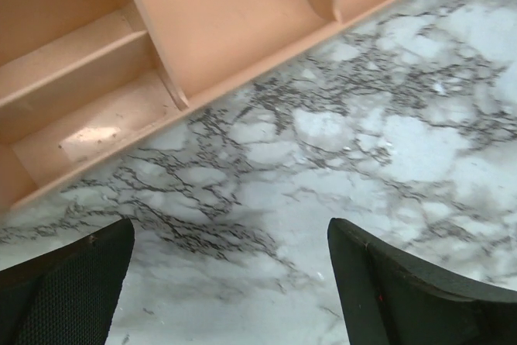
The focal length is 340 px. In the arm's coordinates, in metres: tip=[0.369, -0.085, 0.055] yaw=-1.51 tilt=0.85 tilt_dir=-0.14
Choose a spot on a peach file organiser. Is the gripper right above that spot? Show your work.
Peach file organiser: at (58, 74)
Where the gripper would land: (217, 213)
Gap right in the picture ≈ -0.062 m
Gap up in the picture ≈ 0.058 m
Picture right, in the arm's axes = (cos(yaw), sin(yaw)) = (cos(-1.51), sin(-1.51)) = (0.061, -0.998)
Picture up, in the arm's axes = (-sin(yaw), cos(yaw)) = (0.998, 0.061)
Move = gap right * picture right + gap up * picture up = -0.062 * (0.061, -0.998) + 0.058 * (0.998, 0.061) = (0.054, 0.065) m
Goal = tip + move = (0.369, -0.085) + (0.054, 0.065) = (0.423, -0.020) m
Distance to move = sqrt(0.054^2 + 0.065^2) = 0.085 m
Lined up (within 0.02 m)? 0.085 >= 0.02, so no
